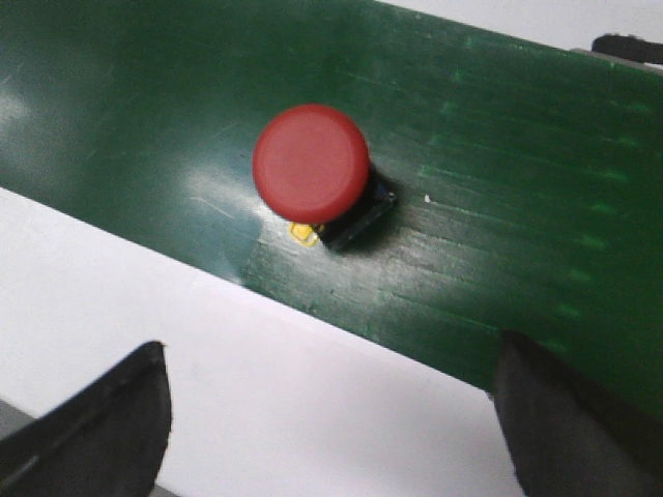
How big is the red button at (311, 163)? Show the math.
Actual size ≈ 3.9 cm
Opposite edges: (269, 206), (353, 122)
Size in the image = √((353 - 269)² + (206 - 122)²) = 119 px
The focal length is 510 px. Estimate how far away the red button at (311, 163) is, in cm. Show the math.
Distance = focal length × actual size / size in the image = 510 × 3.9 / 119 = 16.7 cm
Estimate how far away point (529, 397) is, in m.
0.10
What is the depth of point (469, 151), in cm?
22.4
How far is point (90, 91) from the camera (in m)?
0.27
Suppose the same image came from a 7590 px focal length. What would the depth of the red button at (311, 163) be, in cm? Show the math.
Distance = focal length × actual size / size in the image = 7590 × 3.9 / 119 = 248.7 cm
